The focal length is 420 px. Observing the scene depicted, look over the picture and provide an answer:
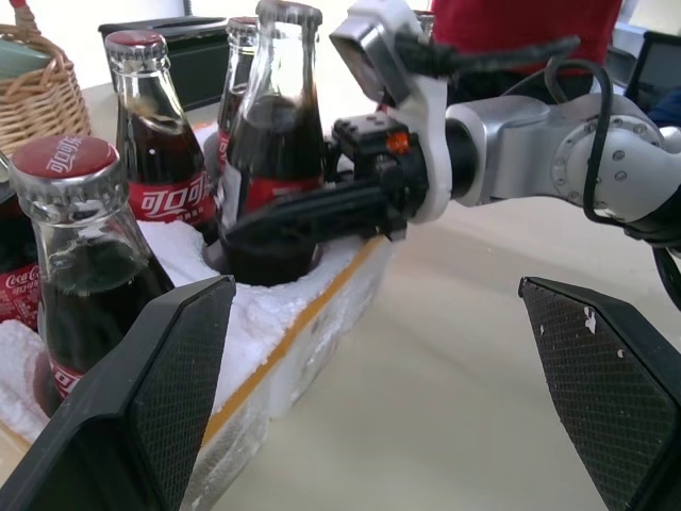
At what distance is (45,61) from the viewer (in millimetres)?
402

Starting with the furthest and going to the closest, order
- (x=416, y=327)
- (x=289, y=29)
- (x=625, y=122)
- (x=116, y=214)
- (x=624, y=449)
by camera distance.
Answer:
(x=416, y=327), (x=625, y=122), (x=289, y=29), (x=116, y=214), (x=624, y=449)

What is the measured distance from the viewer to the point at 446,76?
0.609 ft

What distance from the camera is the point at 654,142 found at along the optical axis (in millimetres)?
221

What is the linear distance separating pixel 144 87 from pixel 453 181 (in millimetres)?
168

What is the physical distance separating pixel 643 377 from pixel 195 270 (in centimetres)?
19.1

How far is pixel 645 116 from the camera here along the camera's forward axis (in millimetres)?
227

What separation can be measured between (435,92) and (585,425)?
0.539ft

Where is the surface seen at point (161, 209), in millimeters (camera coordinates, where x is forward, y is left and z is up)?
(235, 100, 27)

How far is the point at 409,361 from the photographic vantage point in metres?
0.295

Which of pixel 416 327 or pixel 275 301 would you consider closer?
pixel 275 301

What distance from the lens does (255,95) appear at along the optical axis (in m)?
0.186

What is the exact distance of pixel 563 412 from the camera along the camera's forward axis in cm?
8.4

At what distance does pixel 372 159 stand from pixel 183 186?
0.352 feet

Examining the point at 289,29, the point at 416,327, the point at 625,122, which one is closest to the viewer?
the point at 289,29

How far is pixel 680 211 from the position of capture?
0.230 meters

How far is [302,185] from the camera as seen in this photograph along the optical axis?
0.205 meters

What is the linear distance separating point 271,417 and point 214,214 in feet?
0.422

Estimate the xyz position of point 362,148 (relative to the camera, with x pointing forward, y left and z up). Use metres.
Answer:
(0.212, -0.011, 0.055)

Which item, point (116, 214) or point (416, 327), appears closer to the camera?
point (116, 214)

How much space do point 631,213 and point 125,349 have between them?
265 mm

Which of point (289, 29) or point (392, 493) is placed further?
point (392, 493)

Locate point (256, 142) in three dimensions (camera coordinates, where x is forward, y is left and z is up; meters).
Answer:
(0.192, 0.038, 0.052)
